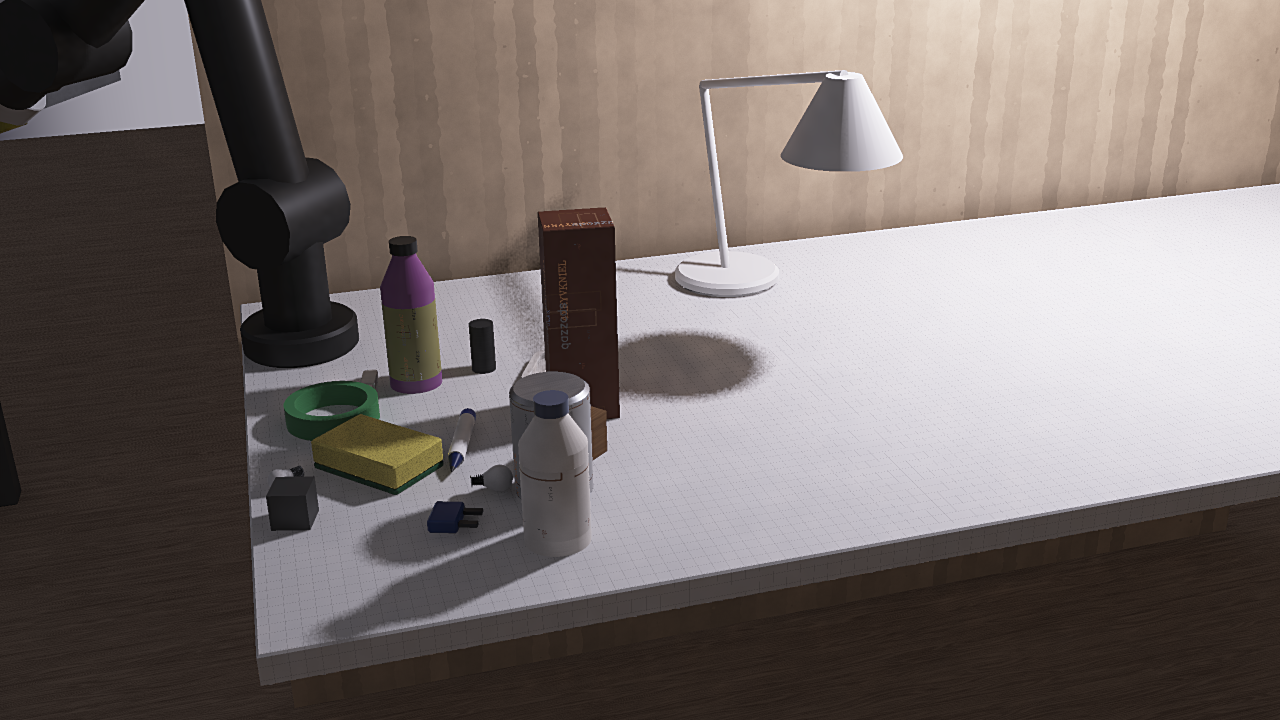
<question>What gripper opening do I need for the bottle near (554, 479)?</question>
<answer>0.06 m, roughly.</answer>
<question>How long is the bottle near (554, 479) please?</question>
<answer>Best guess, 0.15 m.</answer>
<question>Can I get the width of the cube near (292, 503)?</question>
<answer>It measures about 0.04 m.</answer>
